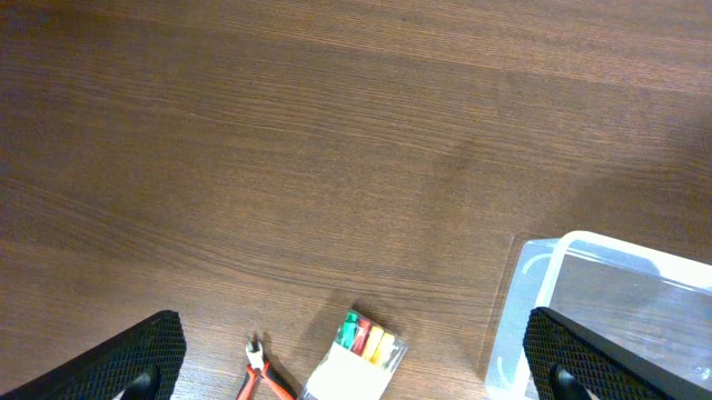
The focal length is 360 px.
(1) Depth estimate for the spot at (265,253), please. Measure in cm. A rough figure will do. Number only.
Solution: 39
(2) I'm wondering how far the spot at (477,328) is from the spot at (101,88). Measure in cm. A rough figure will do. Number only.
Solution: 50
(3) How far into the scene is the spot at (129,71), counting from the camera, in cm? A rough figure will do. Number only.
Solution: 42
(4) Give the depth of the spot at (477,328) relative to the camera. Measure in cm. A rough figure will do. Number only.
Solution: 38
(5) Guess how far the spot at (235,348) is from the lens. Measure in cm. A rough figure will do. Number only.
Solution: 39
